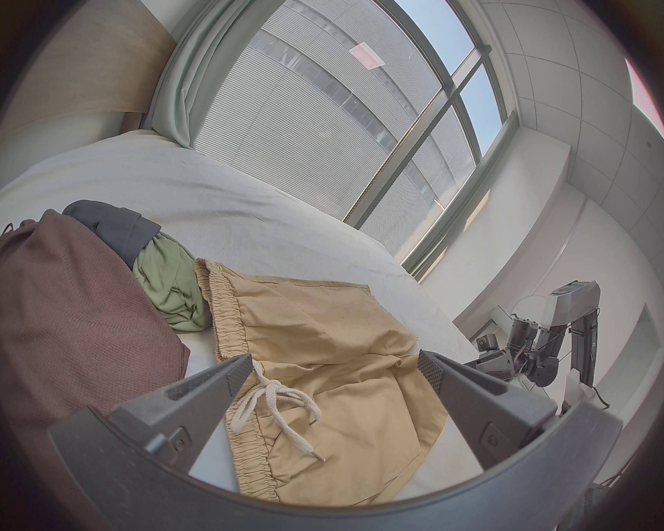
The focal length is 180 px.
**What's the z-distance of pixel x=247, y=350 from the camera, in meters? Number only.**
0.162

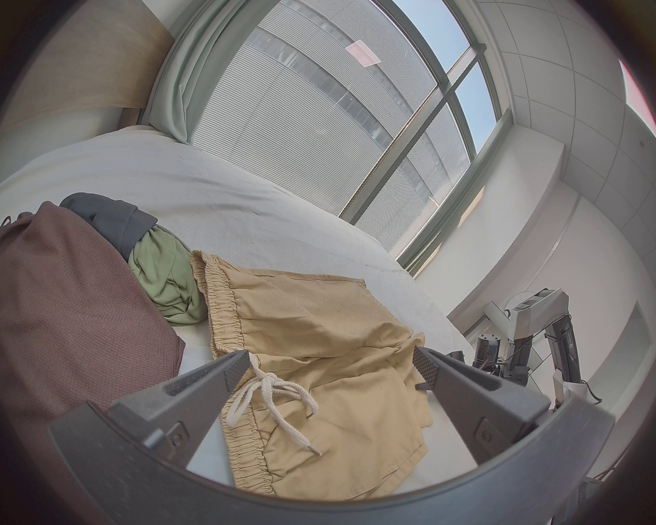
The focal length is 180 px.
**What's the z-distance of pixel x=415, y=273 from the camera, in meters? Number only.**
2.034

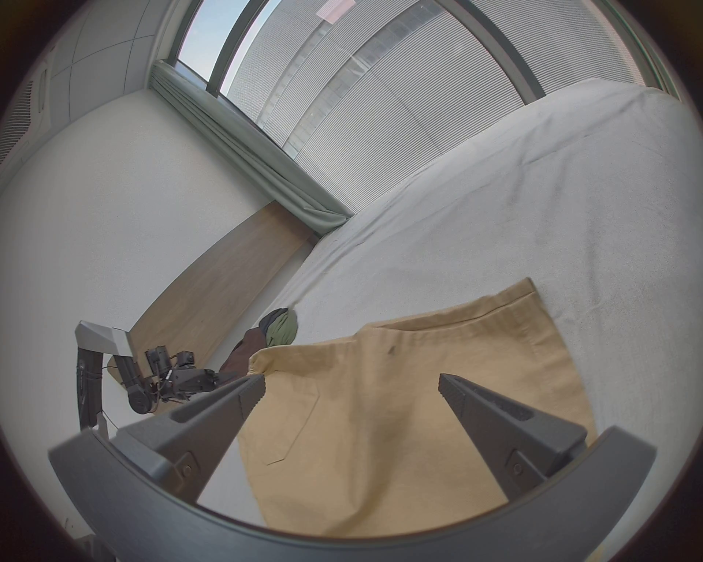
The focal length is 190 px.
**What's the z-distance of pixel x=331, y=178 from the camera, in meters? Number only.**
1.176

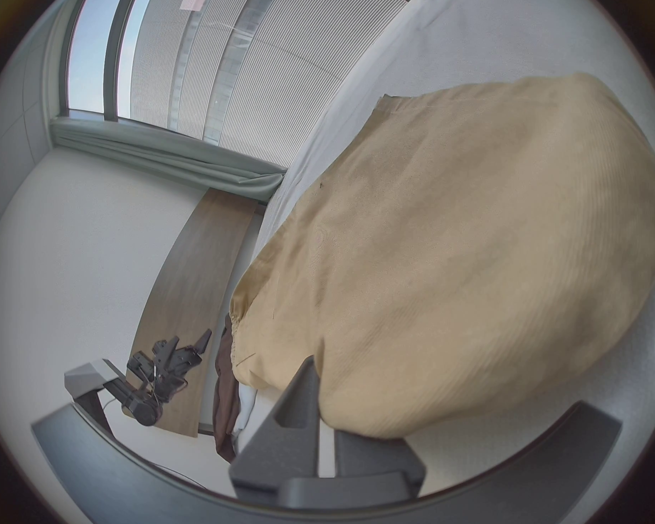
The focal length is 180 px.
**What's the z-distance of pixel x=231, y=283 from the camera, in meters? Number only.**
0.967

